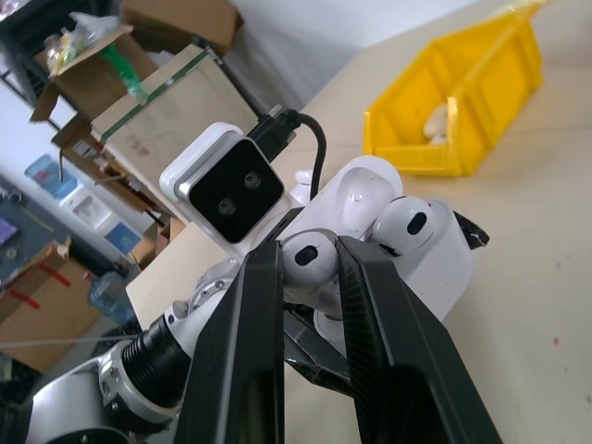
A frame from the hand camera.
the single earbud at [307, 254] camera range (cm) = 10.6
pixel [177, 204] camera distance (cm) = 17.5
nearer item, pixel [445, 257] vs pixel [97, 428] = pixel [445, 257]
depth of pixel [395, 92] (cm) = 41.3
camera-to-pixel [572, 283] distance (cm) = 21.6
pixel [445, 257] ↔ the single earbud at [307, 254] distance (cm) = 4.3
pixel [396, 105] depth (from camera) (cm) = 41.5
